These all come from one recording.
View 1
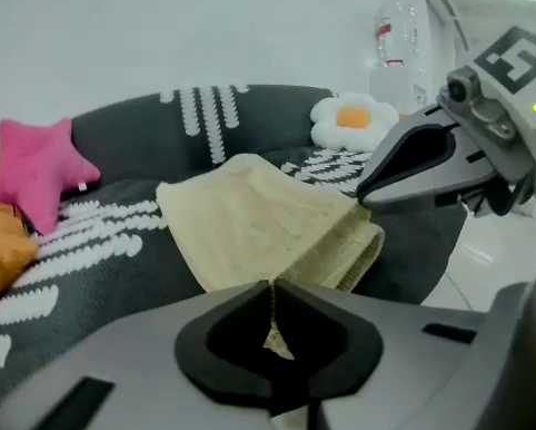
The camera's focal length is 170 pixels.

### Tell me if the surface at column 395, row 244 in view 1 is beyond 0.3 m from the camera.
No.

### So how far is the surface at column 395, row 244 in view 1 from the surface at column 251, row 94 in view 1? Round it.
About 0.62 m apart.

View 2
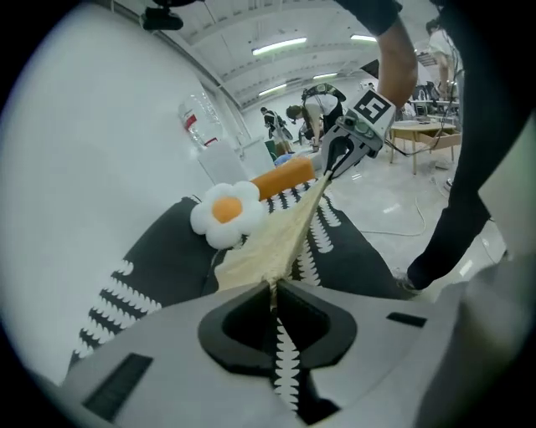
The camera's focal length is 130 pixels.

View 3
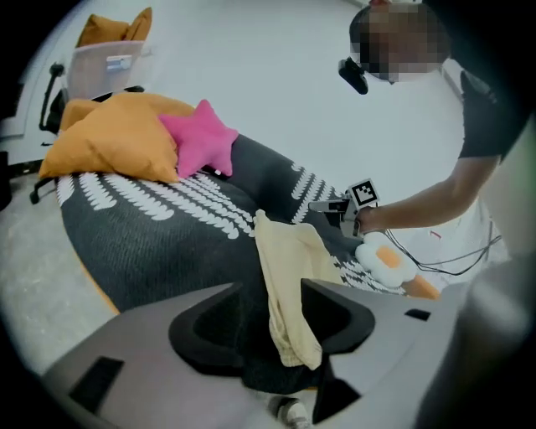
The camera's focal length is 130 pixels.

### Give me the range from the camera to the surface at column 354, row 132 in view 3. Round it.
Close to 0.58 m.

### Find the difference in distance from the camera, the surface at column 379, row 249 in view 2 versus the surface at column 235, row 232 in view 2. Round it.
The surface at column 379, row 249 in view 2 sits 0.10 m further back.

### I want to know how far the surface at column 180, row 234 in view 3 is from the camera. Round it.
Approximately 0.18 m.

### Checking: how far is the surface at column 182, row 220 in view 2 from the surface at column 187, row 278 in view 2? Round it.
Roughly 0.25 m in a straight line.

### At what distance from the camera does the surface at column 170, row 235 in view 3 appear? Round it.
Depth: 0.17 m.

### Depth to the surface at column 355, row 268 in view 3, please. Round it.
Roughly 0.45 m.

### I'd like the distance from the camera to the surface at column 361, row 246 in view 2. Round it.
About 0.31 m from the camera.

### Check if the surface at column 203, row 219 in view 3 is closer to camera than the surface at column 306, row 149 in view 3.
Yes.

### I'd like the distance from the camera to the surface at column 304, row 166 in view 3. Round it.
Depth: 0.65 m.

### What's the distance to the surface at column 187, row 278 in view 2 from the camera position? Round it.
Roughly 0.36 m from the viewpoint.

